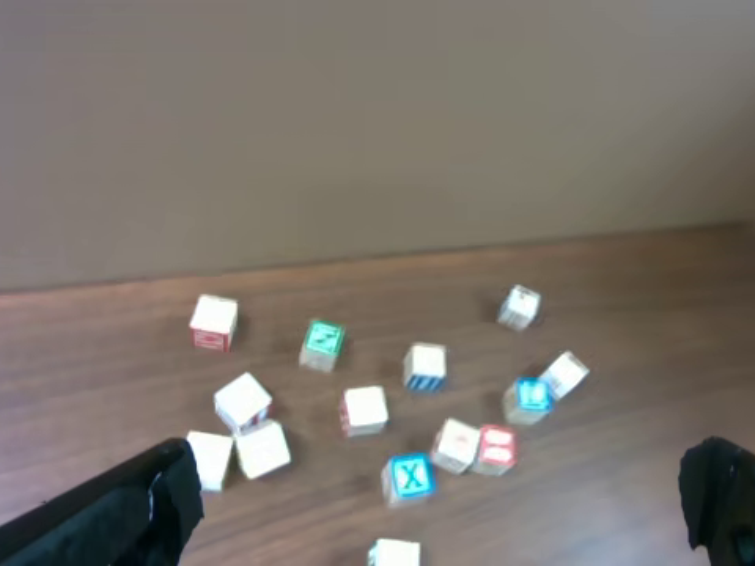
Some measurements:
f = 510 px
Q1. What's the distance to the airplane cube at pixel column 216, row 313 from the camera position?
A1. 0.429 m

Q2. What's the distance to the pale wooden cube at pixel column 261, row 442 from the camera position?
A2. 0.374 m

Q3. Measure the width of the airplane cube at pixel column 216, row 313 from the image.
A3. 0.034 m

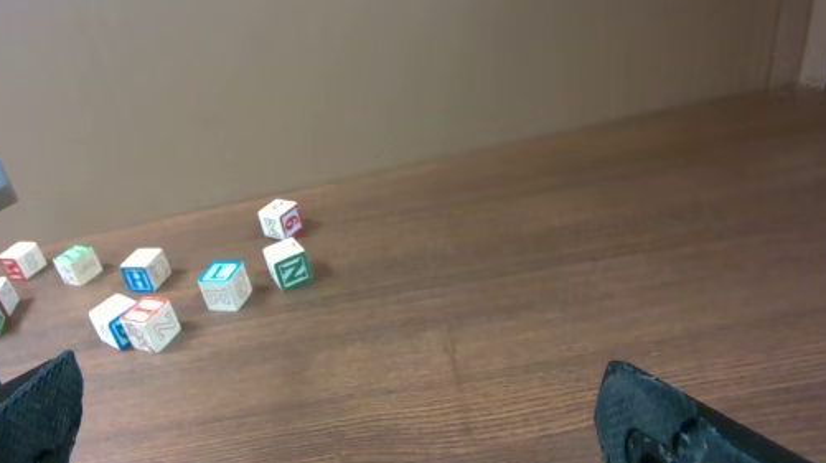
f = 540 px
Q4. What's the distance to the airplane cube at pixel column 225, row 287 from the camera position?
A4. 0.435 m

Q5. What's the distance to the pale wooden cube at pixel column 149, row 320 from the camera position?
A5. 0.409 m

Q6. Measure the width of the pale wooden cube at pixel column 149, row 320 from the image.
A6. 0.039 m

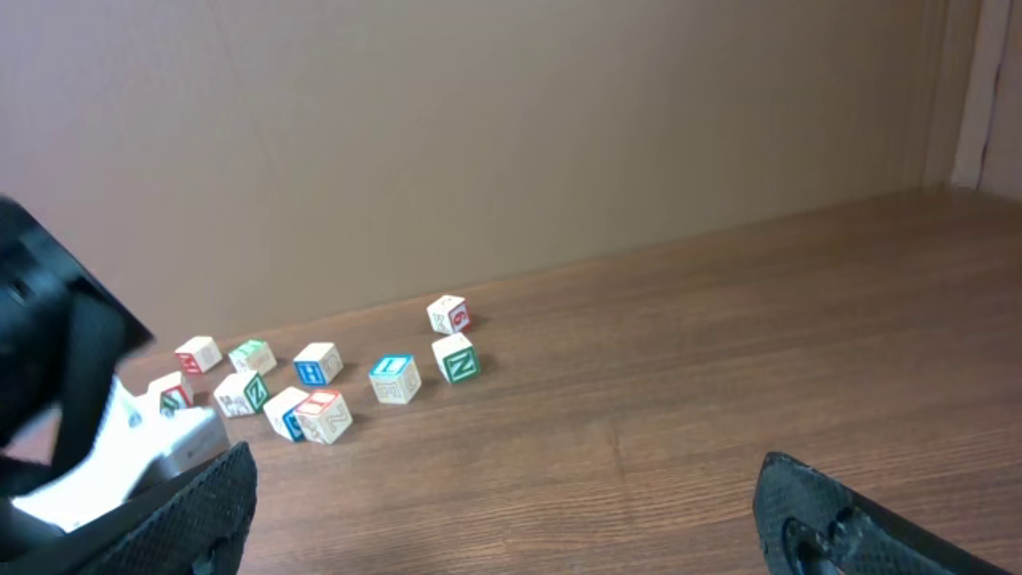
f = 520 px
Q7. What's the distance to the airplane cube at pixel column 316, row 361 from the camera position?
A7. 0.488 m

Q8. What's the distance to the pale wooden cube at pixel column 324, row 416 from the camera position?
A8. 0.412 m

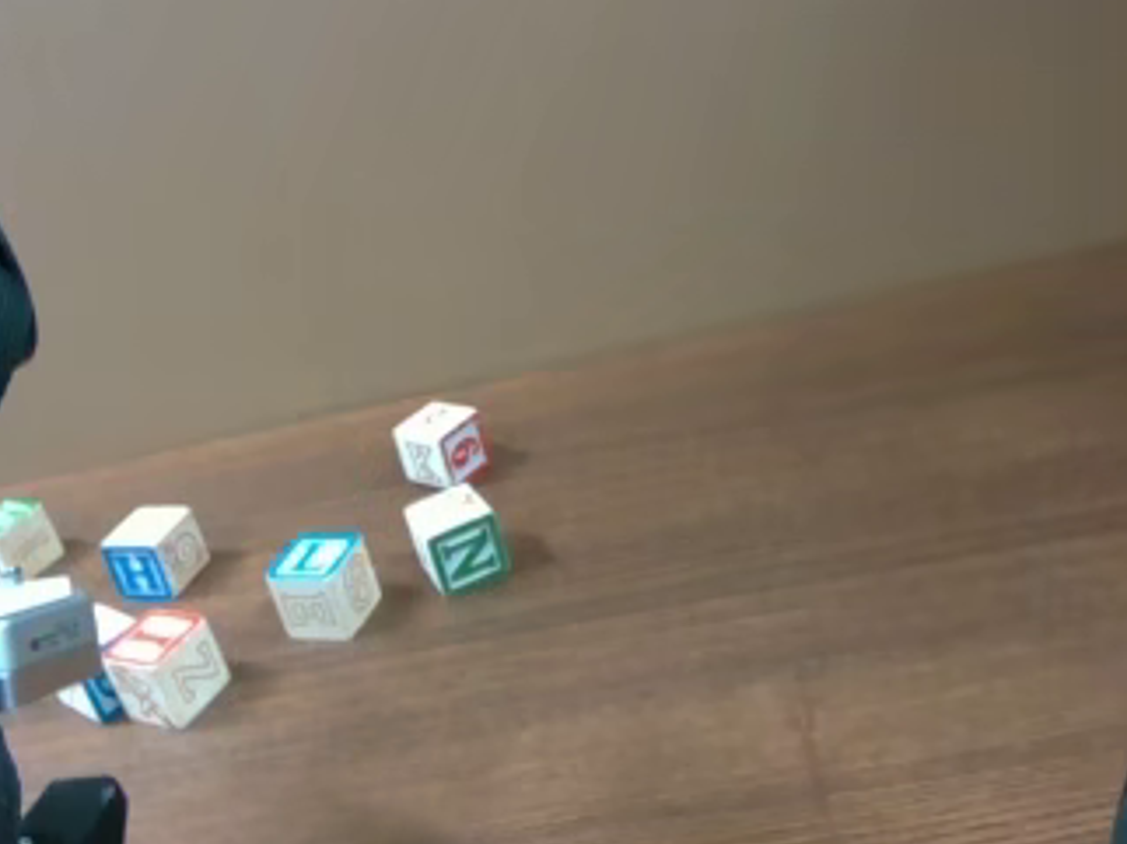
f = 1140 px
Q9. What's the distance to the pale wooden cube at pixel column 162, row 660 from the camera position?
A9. 0.409 m

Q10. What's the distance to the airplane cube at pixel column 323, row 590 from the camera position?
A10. 0.435 m

